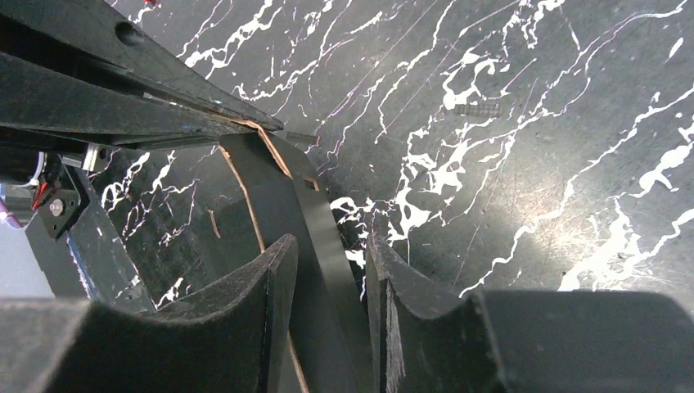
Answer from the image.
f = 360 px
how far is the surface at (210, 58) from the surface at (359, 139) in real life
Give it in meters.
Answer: 0.177 m or so.
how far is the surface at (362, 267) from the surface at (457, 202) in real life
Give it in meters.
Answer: 0.080 m or so.
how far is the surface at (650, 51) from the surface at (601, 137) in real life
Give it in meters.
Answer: 0.052 m or so.
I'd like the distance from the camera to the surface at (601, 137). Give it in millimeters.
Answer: Maybe 204 mm.
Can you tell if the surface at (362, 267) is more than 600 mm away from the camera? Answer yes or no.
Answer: no
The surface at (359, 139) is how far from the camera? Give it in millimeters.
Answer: It's roughly 264 mm from the lens.
